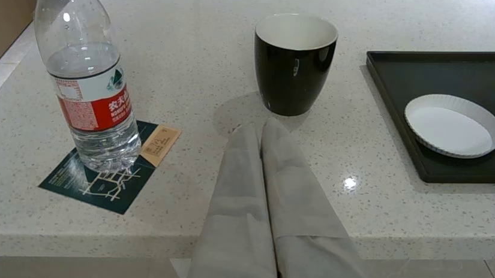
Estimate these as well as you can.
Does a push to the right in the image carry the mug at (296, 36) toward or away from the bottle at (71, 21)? Away from.
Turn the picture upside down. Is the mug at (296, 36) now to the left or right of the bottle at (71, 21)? Left.
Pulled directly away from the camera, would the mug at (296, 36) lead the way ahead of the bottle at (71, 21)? Yes.
